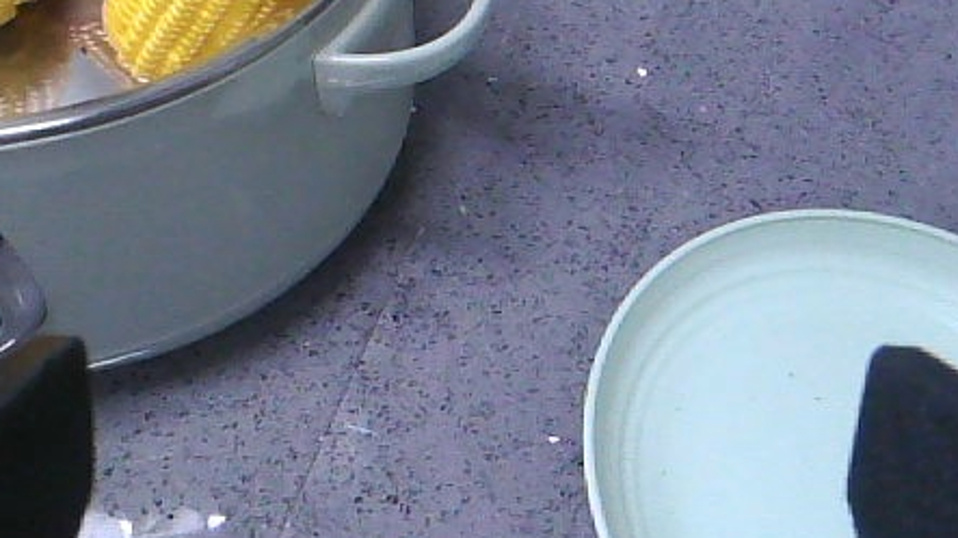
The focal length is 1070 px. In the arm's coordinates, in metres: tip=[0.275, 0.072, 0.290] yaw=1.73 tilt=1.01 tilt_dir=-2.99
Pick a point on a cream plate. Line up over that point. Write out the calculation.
Cream plate: at (727, 379)
Where the gripper would land: below the image
Gap right in the image ≈ 0.093 m
Gap up in the image ≈ 0.114 m
Image right, in the arm's axes = (cos(yaw), sin(yaw)) = (cos(1.73), sin(1.73)) = (-0.159, 0.987)
Image up, in the arm's axes = (-sin(yaw), cos(yaw)) = (-0.987, -0.159)
Move = gap right × image right + gap up × image up = 0.093 × (-0.159, 0.987) + 0.114 × (-0.987, -0.159) = (-0.127, 0.074) m
Target = tip + move = (0.275, 0.072) + (-0.127, 0.074) = (0.148, 0.146) m
Distance to move = √((-0.127)² + 0.074²) = 0.147 m
Lined up before the move (within 0.02 m)? 0.147 ≥ 0.02, so no
